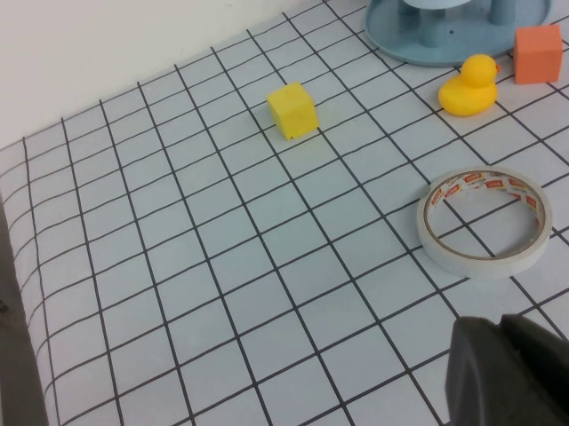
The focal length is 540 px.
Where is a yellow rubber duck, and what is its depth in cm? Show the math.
Position in the image: (468, 85)
Edges: (458, 75), (490, 106)
Size in the image = sqrt((490 - 458)^2 + (106 - 75)^2) = 45 px
Physical size: about 3.8 cm
Distance = focal length * physical size / size in the image = 540 * 3.8 / 45 = 45.6 cm
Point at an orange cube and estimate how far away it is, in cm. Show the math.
Position in the image: (538, 53)
Edges: (537, 26), (537, 82)
Size in the image = 82 - 26 = 56 px
Physical size: about 4.9 cm
Distance = focal length * physical size / size in the image = 540 * 4.9 / 56 = 47.2 cm
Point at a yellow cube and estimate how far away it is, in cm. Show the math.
Position in the image: (292, 109)
Edges: (282, 87), (304, 134)
Size in the image = sqrt((304 - 282)^2 + (134 - 87)^2) = 52 px
Physical size: about 4.8 cm
Distance = focal length * physical size / size in the image = 540 * 4.8 / 52 = 49.8 cm
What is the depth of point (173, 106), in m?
0.588
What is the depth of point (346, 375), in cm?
36.0
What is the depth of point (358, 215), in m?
0.440
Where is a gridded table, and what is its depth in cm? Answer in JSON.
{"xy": [177, 267], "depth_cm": 45.1}
